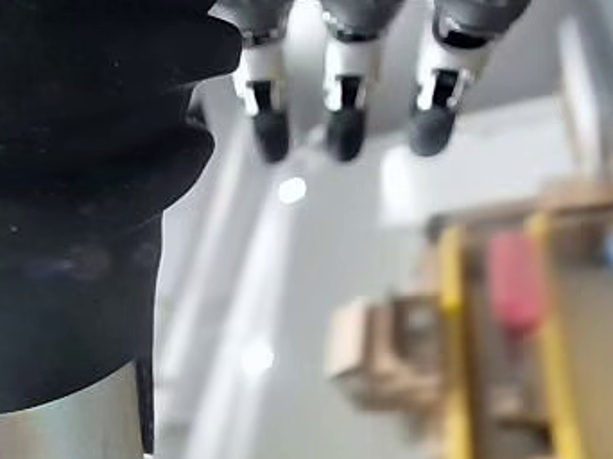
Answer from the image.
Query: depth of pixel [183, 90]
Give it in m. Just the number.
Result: 0.067
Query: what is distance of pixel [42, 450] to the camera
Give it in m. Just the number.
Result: 0.077
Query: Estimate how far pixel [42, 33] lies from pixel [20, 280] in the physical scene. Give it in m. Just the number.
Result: 0.031
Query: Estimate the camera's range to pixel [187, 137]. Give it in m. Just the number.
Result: 0.069
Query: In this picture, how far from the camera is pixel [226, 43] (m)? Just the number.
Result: 0.064
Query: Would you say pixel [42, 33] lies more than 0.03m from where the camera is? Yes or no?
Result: yes
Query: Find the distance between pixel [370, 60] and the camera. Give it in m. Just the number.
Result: 0.156
